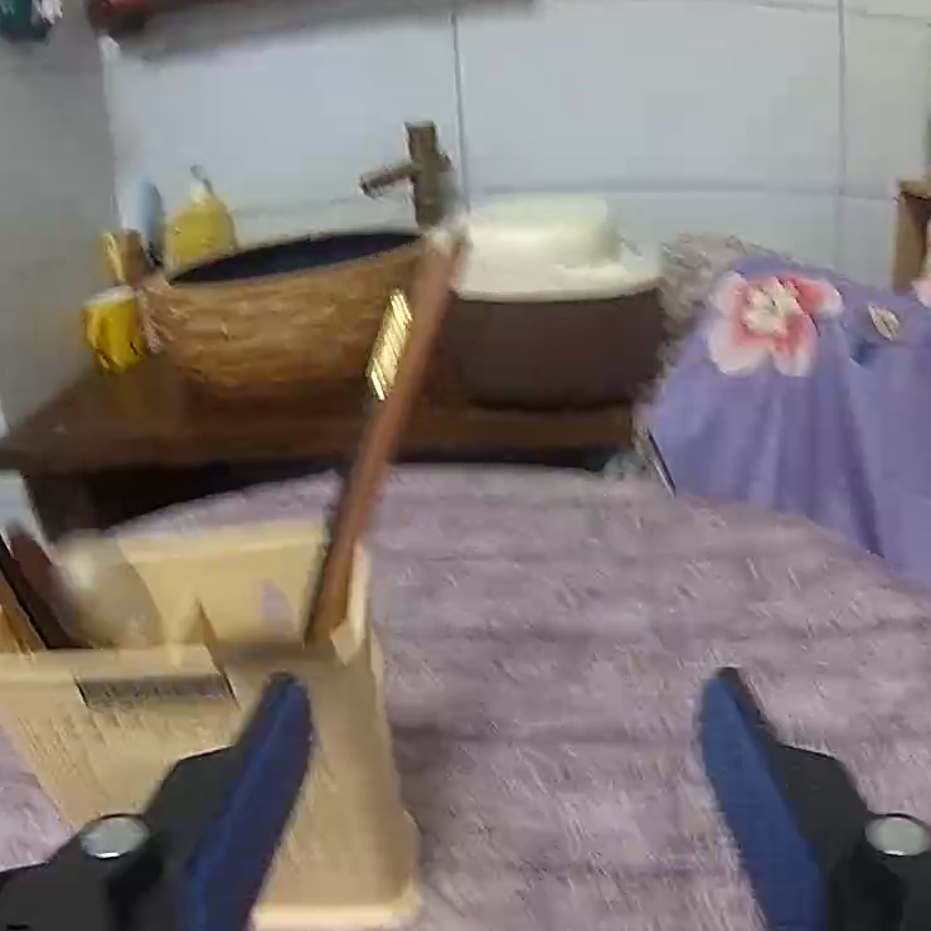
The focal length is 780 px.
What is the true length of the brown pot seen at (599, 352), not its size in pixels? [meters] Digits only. 0.214
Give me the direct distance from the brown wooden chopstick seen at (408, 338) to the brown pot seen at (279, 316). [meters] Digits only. 0.575
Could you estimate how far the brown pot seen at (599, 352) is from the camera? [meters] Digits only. 0.738
